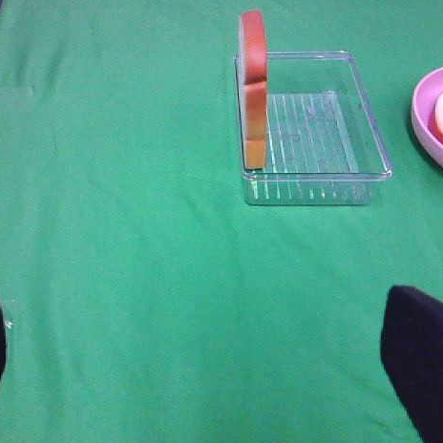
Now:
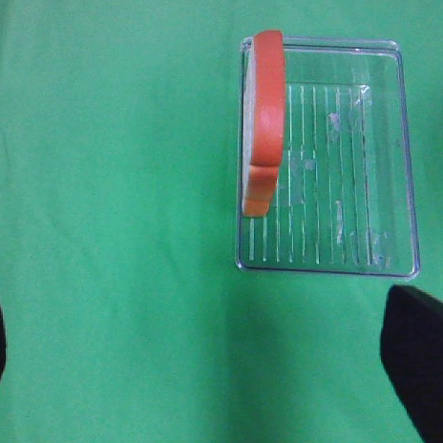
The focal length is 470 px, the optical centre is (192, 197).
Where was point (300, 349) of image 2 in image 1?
[305, 258]
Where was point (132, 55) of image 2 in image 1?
[152, 83]
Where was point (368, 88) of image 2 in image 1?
[333, 93]
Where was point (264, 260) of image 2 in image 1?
[266, 198]
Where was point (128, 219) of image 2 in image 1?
[152, 177]
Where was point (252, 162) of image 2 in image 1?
[246, 82]
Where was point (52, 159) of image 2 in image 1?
[90, 144]
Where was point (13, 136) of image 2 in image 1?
[61, 131]
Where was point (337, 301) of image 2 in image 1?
[332, 223]
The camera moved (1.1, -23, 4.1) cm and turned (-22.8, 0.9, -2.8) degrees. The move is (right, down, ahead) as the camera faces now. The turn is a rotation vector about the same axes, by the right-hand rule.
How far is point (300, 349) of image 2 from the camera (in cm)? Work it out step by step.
Match in image 1: (305, 258)
Lens distortion: small
Corrected for the turn = (305, 258) rotated by (22.8, -0.9, 2.8) degrees = (301, 73)
Parallax in y = 73 - 349 = -276 px
Pixels from centre = 73 - 197 = -124 px
Depth = (focal length · move down - pixels from centre · move ahead) / parallax = (470 · (-23) - (-124) · 4.1) / (-276) = (-10810 - (-508.4)) / (-276) = -10301.6 / (-276) = 37.3 cm
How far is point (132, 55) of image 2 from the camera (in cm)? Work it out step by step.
Match in image 1: (152, 83)
Lens distortion: small
Corrected for the turn = (152, 83) rotated by (22.8, -0.9, 2.8) degrees = (147, -153)
Parallax in y = -153 - 55 = -208 px
Pixels from centre = -153 - 197 = -350 px
Depth = (focal length · move down - pixels from centre · move ahead) / parallax = (470 · (-23) - (-350) · 4.1) / (-208) = (-10810 - (-1435)) / (-208) = -9375 / (-208) = 45.1 cm
